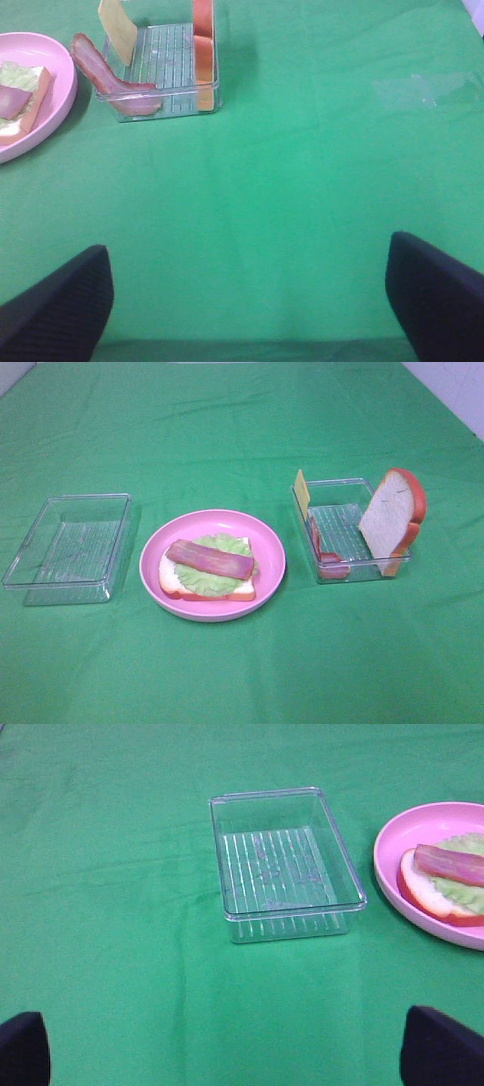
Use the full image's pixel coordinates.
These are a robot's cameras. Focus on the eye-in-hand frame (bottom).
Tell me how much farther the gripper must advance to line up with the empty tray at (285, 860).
That'd be 41.2 cm.

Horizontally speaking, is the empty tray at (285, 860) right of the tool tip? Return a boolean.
true

